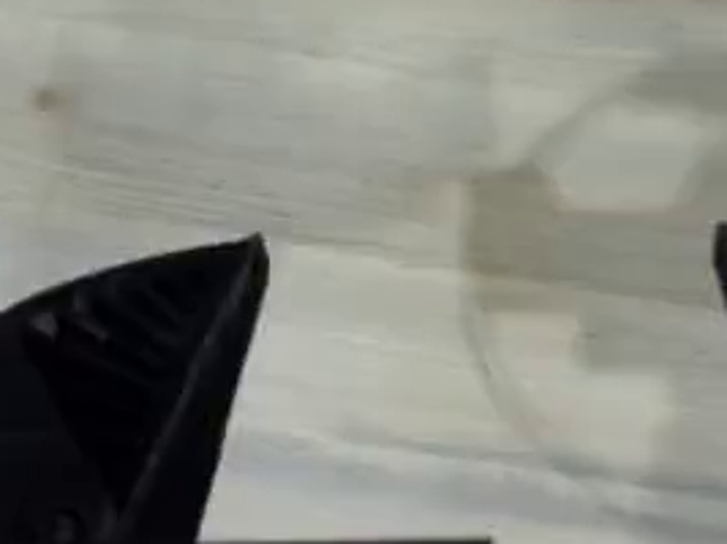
(1) Tell me how far into the scene the spot at column 319, row 504 sits, measured from the camera. (Unit: millimeters) Just the number.
Solution: 503
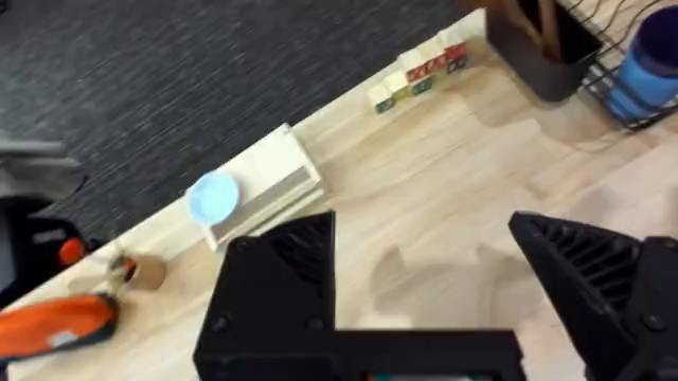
(2) Tell me how far into the scene the spot at column 483, row 67 sits, measured from the camera. (Unit: millimeters) Just the number.
Solution: 575
